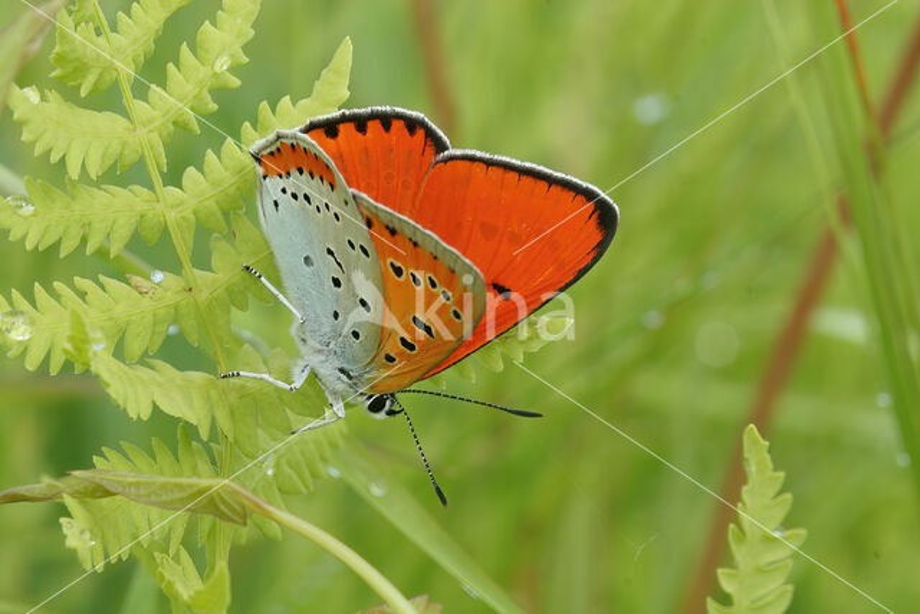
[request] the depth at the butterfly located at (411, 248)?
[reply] That's 9.9 centimeters.
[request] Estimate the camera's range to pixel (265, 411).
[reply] The camera is 9.1 centimeters from pixel (265, 411).
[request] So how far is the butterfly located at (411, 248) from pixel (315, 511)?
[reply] 4.1 centimeters or so.
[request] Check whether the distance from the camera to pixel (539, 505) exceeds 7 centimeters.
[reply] Yep
